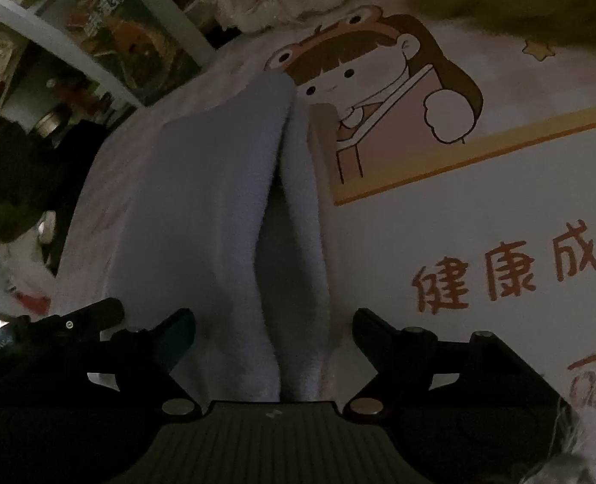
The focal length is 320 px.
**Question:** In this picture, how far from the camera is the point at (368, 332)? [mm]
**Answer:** 117

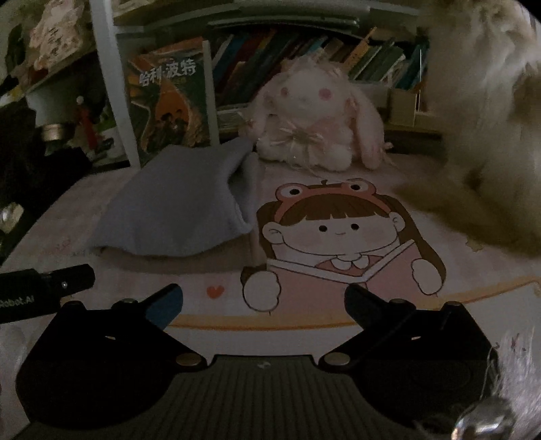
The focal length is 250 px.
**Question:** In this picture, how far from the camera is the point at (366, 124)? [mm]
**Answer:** 322

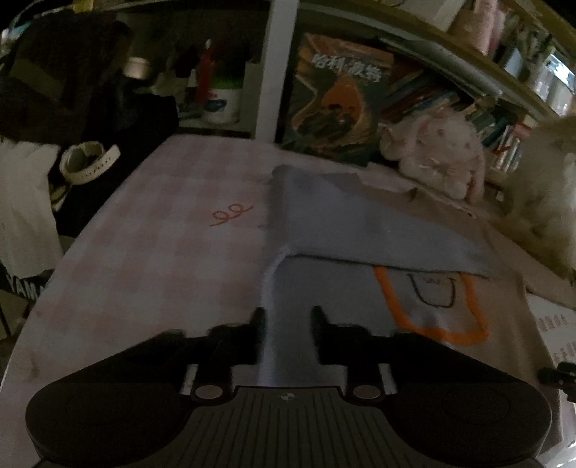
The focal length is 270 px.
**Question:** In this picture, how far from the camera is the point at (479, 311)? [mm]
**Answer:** 248

